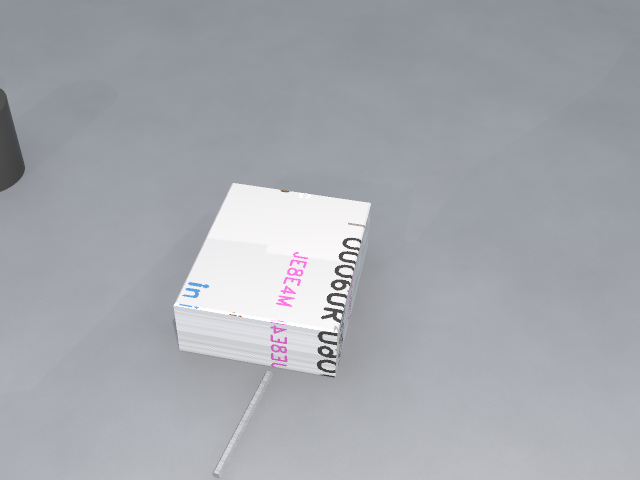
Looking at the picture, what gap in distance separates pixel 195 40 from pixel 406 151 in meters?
0.190

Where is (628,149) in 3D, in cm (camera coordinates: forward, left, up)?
(48.6, -18.3, 5.4)

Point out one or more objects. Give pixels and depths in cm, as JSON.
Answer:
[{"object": "box", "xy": [275, 280], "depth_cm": 35.3}]

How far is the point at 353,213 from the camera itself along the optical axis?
388 mm

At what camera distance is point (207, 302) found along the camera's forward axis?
0.342m

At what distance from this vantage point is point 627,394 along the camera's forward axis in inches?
13.69

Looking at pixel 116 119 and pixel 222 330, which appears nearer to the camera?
pixel 222 330

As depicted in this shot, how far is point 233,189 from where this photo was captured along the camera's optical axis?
400 millimetres

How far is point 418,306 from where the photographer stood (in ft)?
1.261

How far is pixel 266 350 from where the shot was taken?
34.8 cm

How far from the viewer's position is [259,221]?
0.382 metres

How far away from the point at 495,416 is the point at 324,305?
0.275 feet

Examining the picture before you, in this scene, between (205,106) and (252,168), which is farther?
(205,106)

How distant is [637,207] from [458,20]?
0.230m

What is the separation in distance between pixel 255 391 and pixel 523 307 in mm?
134

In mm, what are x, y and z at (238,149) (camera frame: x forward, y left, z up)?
(477, 47, 53)

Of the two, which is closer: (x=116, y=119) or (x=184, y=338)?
(x=184, y=338)

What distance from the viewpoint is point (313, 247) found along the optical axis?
369 millimetres
